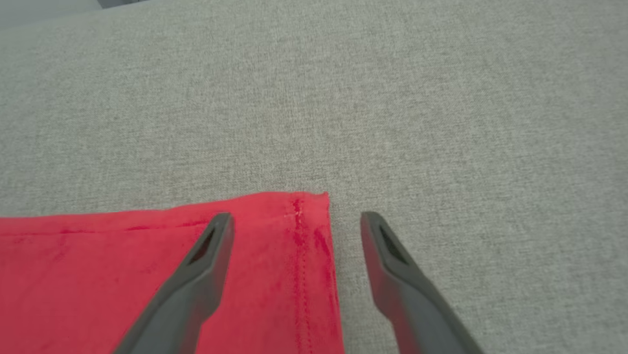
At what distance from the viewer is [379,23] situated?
0.690 ft

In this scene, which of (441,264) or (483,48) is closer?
(441,264)

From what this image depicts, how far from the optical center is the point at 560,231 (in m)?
0.148

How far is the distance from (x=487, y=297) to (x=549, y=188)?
0.206ft

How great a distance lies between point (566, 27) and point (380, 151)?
152 millimetres

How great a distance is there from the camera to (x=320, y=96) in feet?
0.597

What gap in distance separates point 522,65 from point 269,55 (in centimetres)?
14.6

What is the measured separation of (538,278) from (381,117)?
0.101 m

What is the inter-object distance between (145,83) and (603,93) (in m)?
0.260

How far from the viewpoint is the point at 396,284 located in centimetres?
7.8

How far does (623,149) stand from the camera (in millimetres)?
169

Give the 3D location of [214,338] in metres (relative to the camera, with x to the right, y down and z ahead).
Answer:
(-0.040, 0.066, 0.123)

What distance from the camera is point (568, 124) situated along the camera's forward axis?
0.573 ft

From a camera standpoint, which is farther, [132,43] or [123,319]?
[132,43]

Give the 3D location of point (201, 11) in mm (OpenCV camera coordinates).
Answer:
(-79, -116, 225)

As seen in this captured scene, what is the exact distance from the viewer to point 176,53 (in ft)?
0.662

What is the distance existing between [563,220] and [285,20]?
0.622ft

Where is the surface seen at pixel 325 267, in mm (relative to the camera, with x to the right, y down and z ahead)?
(5, 39, 137)

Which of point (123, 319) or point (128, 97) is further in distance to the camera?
point (128, 97)

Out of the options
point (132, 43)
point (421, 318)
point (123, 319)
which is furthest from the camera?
point (132, 43)

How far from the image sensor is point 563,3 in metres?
0.223

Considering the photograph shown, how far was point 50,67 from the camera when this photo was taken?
203 millimetres

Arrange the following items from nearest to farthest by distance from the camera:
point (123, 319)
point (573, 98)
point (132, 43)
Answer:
1. point (123, 319)
2. point (573, 98)
3. point (132, 43)
